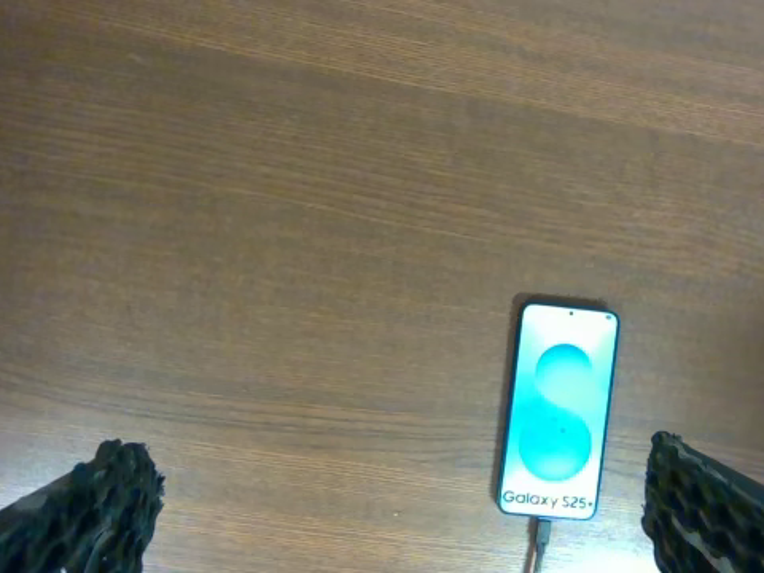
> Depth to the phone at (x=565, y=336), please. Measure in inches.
15.0 inches
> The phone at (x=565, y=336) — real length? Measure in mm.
156 millimetres
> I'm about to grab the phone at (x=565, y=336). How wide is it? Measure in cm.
7.4 centimetres
